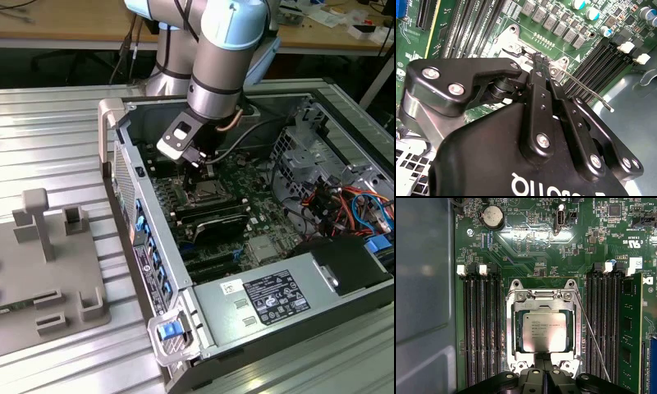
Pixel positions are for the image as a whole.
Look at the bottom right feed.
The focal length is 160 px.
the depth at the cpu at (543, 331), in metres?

Looks like 0.157 m.

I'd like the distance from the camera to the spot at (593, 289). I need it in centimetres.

Around 16.0 cm.

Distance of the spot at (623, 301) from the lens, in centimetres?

Estimated at 15.4 cm.

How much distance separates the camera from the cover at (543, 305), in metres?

Approximately 0.157 m.

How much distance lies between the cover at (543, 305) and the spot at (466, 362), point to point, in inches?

About 3.8 in.

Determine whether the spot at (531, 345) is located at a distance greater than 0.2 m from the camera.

no

